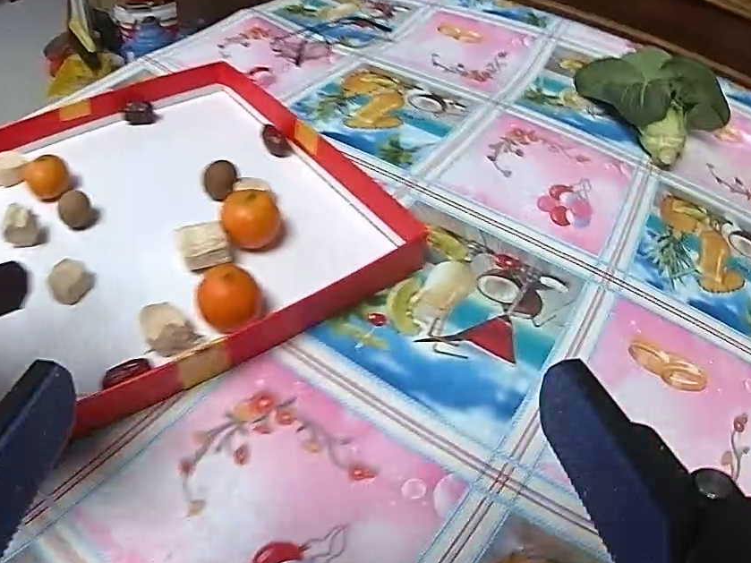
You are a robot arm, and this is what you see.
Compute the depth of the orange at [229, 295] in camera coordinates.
Somewhere near 25.7 centimeters.

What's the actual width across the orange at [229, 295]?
Around 3.1 centimeters, I'd say.

